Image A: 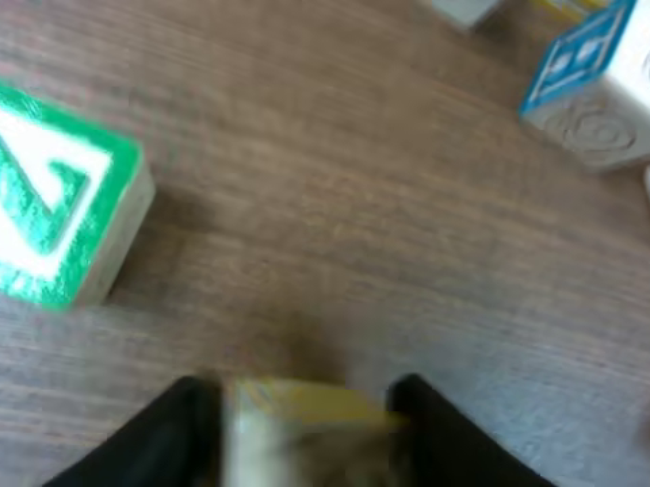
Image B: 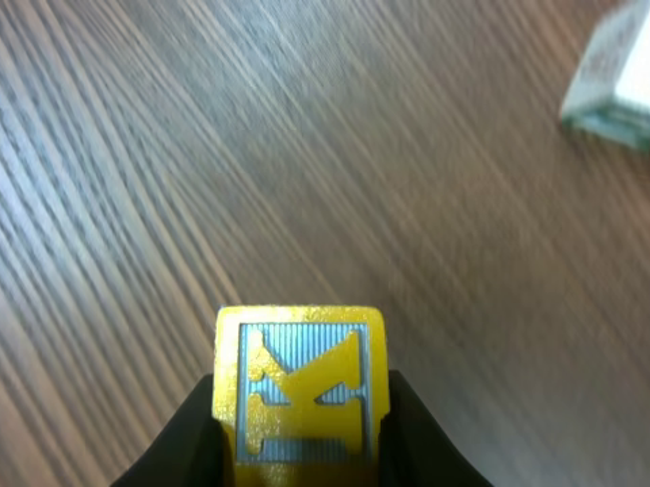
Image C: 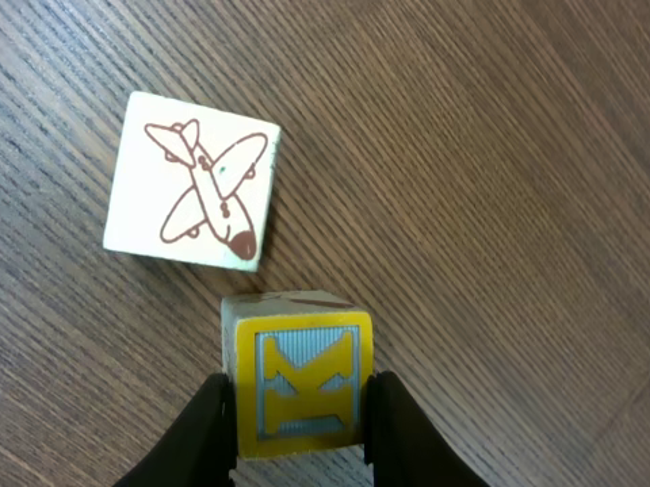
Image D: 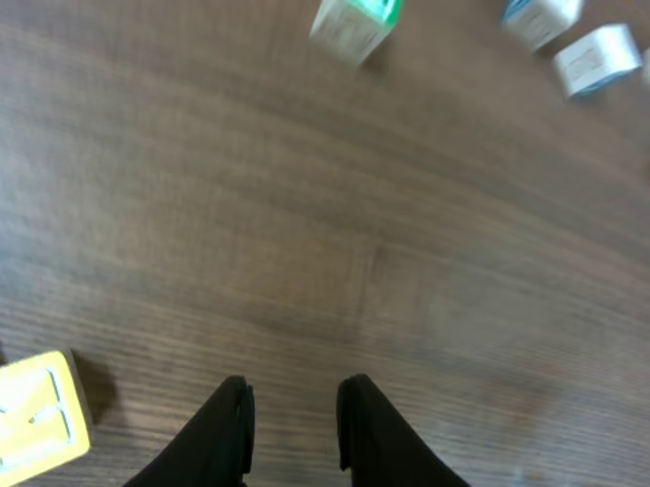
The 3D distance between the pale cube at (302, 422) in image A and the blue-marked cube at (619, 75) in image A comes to 108 mm.
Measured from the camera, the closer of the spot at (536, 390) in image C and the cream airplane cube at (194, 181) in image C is the cream airplane cube at (194, 181) in image C.
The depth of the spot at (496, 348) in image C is 145 mm.
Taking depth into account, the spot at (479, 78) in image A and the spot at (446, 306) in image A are 68 mm apart.
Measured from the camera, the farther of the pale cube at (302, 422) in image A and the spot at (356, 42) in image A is the spot at (356, 42) in image A.
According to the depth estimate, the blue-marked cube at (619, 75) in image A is 108 mm from the camera.
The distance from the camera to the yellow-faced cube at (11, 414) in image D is 111 mm.
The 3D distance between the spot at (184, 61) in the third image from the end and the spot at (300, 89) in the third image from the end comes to 40 mm.
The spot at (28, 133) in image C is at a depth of 99 mm.
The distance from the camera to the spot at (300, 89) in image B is 144 mm.
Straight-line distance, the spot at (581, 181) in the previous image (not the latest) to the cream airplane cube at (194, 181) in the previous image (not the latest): 134 mm.
